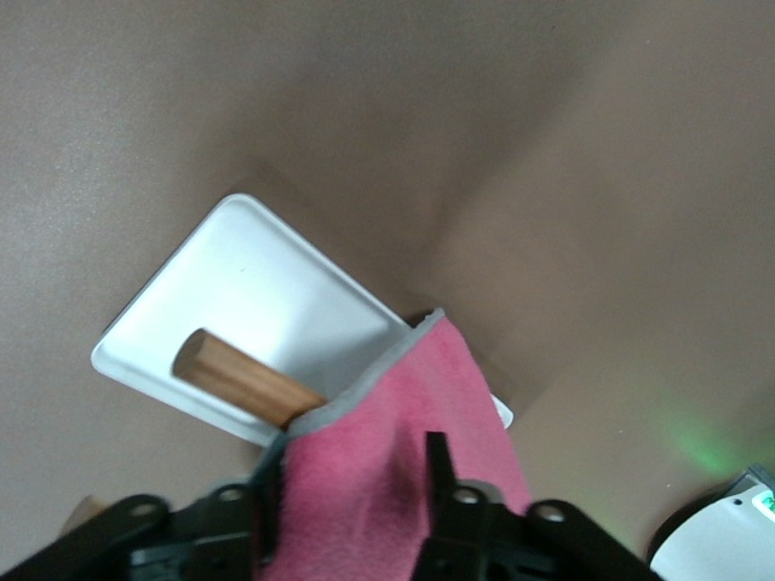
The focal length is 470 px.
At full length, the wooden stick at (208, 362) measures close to 4 centimeters.
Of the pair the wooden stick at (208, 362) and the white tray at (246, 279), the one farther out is the white tray.
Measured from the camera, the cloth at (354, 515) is 12 centimeters away.
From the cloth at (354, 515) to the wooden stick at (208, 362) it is 5 centimeters.
